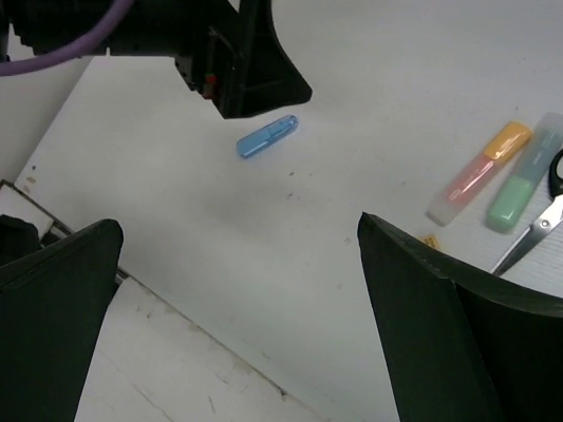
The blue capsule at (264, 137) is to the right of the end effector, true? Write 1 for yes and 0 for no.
1
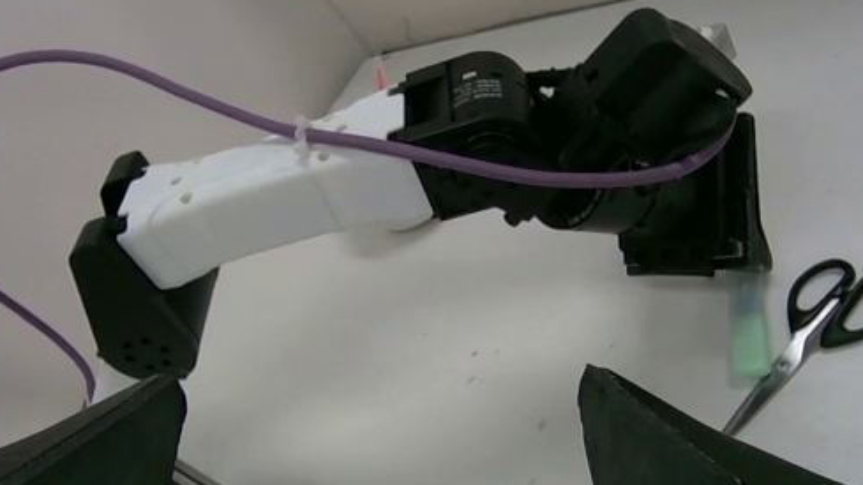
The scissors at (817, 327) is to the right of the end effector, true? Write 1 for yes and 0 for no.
1
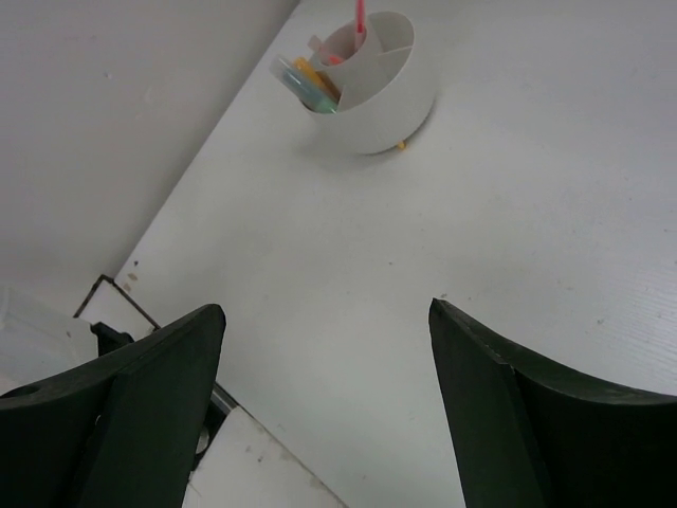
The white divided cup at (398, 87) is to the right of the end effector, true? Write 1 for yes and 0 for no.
1
